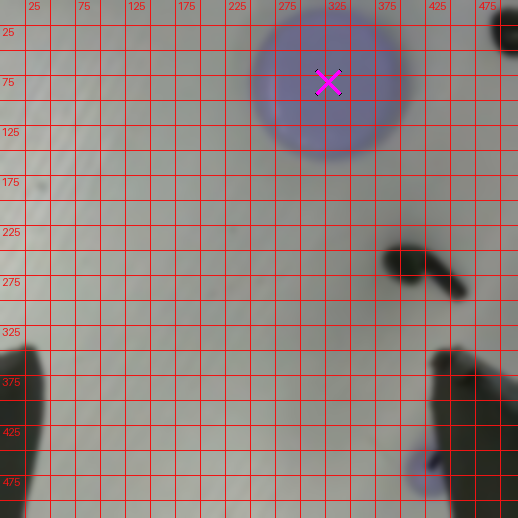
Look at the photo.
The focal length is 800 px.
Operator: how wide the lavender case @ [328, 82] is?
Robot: 2.0 in
